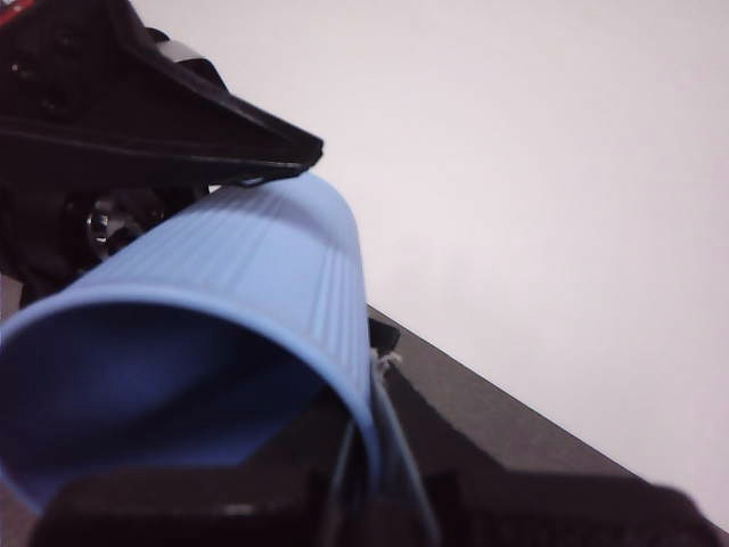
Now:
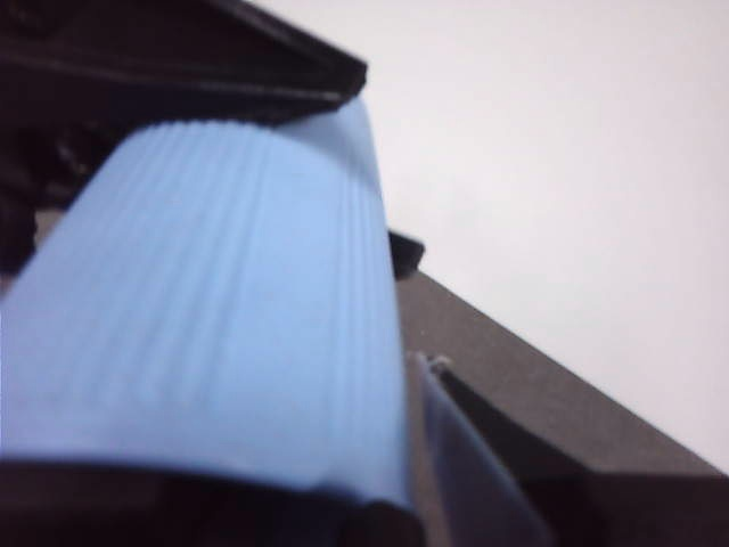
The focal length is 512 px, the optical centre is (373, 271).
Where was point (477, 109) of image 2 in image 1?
[470, 179]
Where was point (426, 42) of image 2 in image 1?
[420, 120]
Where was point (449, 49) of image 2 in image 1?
[441, 126]
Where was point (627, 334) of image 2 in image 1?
[627, 392]
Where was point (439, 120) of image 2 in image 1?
[434, 189]
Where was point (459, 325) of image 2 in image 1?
[461, 385]
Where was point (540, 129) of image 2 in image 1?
[529, 196]
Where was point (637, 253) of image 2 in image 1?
[630, 311]
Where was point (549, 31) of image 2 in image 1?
[532, 108]
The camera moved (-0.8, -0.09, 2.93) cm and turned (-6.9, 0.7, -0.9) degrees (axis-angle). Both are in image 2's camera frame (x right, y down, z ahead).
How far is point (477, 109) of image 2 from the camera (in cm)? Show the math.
Same point in image 1: (470, 179)
Lens distortion: small
Corrected for the turn = (470, 179) rotated by (6.9, -0.7, 0.9) degrees = (468, 115)
Parallax in x = 468 - 477 = -9 px, too small to triangulate
Depth by eye: about 73.5 cm
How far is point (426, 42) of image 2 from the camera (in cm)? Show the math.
Same point in image 1: (420, 120)
Lens distortion: small
Corrected for the turn = (420, 120) rotated by (6.9, -0.7, 0.9) degrees = (419, 51)
Parallax in y = 51 - 42 = 9 px, too small to triangulate
Depth by eye: about 72.3 cm
